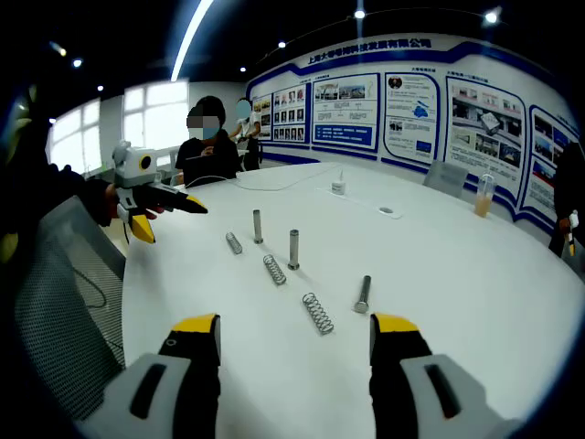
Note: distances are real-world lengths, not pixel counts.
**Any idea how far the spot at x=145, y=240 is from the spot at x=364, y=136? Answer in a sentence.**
The real-world distance between the spot at x=145, y=240 and the spot at x=364, y=136 is approximately 2.49 m.

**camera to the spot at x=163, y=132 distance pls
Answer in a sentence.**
The camera sees the spot at x=163, y=132 at a depth of 3.17 m.

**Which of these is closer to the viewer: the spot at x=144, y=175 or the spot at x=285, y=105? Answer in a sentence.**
Of the spot at x=285, y=105 and the spot at x=144, y=175, the one nearer the lens is the spot at x=144, y=175.

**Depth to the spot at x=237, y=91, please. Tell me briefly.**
The spot at x=237, y=91 is at a depth of 3.91 m.

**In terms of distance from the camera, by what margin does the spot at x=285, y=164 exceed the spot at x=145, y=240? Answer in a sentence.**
With the spot at x=145, y=240 set to zero depth, the spot at x=285, y=164 sits at 3.39 m.

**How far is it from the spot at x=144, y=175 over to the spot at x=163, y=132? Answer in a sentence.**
Taking depth into account, the spot at x=144, y=175 and the spot at x=163, y=132 are 4.48 m apart.

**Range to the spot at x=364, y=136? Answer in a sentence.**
The picture puts the spot at x=364, y=136 at a depth of 2.13 m.

